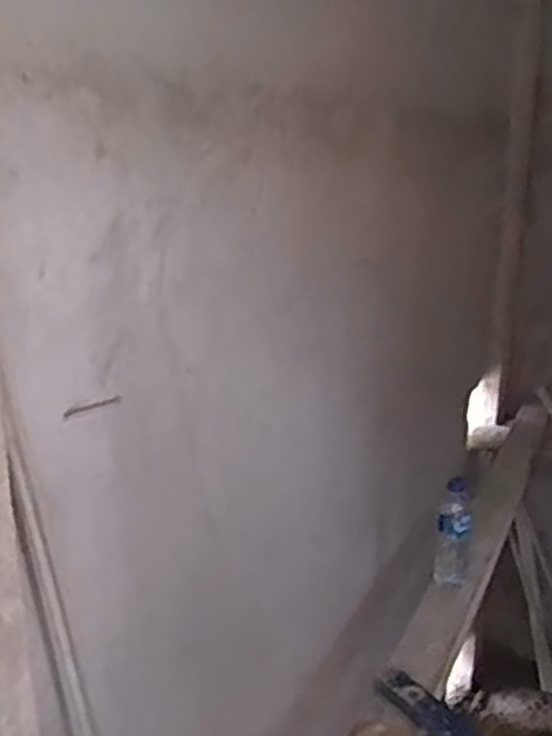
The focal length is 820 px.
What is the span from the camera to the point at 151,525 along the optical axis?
917 millimetres

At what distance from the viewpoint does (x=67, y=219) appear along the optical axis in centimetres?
72.8

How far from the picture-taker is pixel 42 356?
721 millimetres

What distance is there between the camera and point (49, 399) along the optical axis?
0.729m

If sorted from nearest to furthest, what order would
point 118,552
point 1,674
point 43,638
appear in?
point 1,674 → point 43,638 → point 118,552

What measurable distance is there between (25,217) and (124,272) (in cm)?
14.6

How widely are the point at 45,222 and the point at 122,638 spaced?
1.463 feet

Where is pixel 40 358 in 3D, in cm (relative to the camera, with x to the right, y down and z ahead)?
(-20.4, -0.7, 71.9)

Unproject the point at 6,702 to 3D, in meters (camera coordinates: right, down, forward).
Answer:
(-0.217, 0.271, 0.642)

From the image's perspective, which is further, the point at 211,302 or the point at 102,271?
the point at 211,302

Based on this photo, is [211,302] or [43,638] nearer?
[43,638]

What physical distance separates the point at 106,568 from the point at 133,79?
0.477 metres

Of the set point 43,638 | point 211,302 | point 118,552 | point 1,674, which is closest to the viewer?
point 1,674

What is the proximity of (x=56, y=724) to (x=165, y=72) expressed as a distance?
65.2 centimetres

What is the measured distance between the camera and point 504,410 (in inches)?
106.05

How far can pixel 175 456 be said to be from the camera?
0.935 meters

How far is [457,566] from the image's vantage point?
1.551m

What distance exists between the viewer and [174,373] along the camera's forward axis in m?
0.903

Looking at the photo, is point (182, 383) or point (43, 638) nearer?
point (43, 638)

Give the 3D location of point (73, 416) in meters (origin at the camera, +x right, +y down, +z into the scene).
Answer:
(-0.186, 0.047, 0.754)

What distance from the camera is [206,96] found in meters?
0.897

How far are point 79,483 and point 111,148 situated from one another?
0.310 metres

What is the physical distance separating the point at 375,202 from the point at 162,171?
889 millimetres
